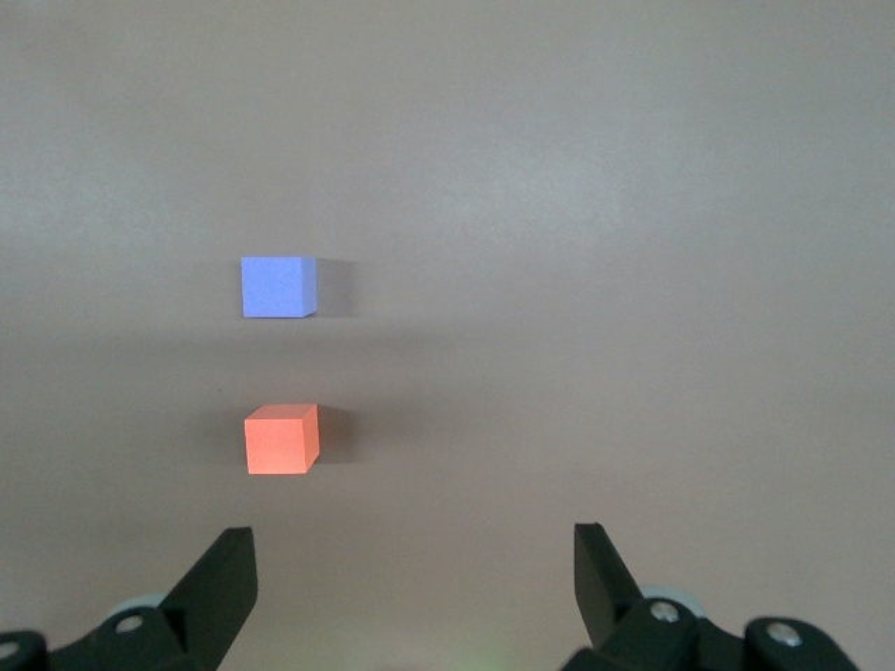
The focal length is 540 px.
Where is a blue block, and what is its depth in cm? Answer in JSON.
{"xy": [277, 283], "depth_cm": 53.6}
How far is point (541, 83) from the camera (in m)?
0.56
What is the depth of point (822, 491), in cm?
63.0
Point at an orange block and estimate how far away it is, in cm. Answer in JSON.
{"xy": [281, 432], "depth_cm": 56.2}
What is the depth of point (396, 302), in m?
0.60
